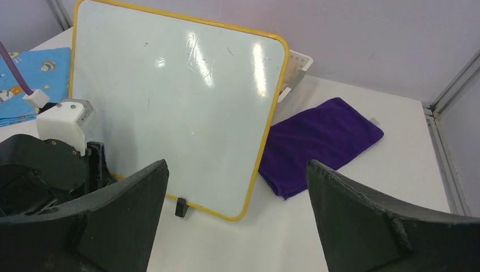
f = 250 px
1. Should you shift left or right to be lined up with the whiteboard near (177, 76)?
For the whiteboard, it's left.
2. Is the whiteboard still farther away than 0.09 m along the line the tool tip is pointing? (yes/no)
yes
